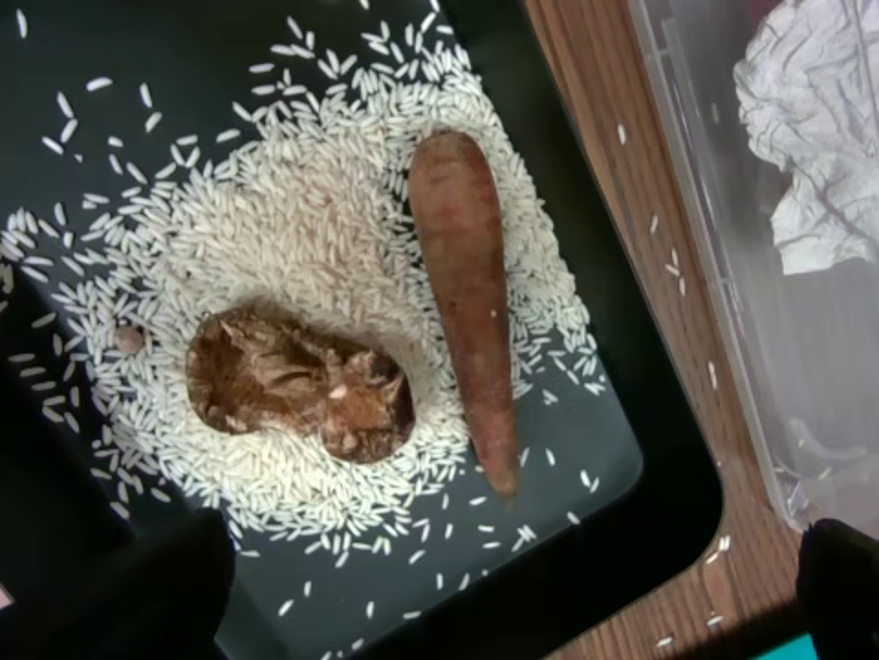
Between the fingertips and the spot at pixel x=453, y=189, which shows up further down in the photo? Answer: the fingertips
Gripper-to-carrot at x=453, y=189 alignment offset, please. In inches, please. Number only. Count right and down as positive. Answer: -0.7, -1.3
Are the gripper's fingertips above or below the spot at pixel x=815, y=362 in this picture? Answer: below
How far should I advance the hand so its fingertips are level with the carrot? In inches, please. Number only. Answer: 4.0
